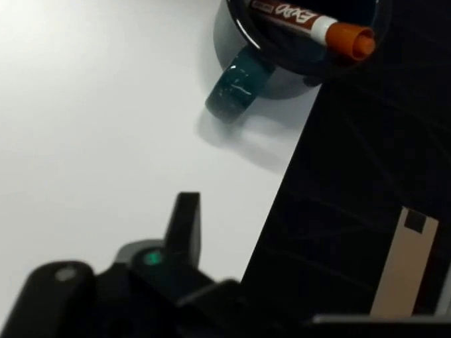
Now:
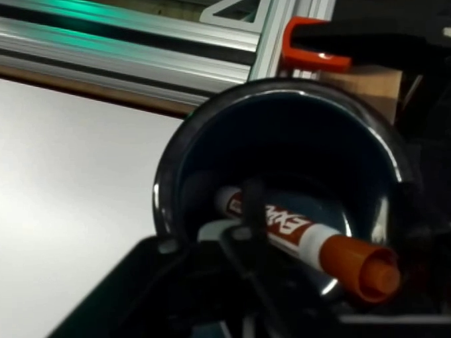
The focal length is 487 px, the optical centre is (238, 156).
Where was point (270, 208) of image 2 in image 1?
[287, 6]
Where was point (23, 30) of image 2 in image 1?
out of view
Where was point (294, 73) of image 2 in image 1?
out of view
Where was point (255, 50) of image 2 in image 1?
out of view
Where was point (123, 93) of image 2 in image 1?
out of view
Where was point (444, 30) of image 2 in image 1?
out of view
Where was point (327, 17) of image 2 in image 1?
out of view
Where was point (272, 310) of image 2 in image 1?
on the gripper
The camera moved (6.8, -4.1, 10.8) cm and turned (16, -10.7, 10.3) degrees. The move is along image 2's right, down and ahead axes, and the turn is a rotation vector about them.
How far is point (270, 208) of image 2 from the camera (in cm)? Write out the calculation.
Same point in image 1: (287, 6)
Lens distortion: small
Without the rotation = (287, 6) rotated by (-16, 10.7, -10.3) degrees = (362, 129)
Disparity in x = 362 - 270 = 92 px
Pixels from centre = 362 - 238 = 124 px
Depth = (focal length * move right - pixels from centre * move ahead) / disparity = (487 * 6.8 - 124 * 10.8) / 92 = (3311.6 - 1339.2) / 92 = 1972.4 / 92 = 21.4 cm
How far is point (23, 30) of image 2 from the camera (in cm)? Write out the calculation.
Same point in image 1: out of view, so can't triangulate
Depth: about 29.1 cm
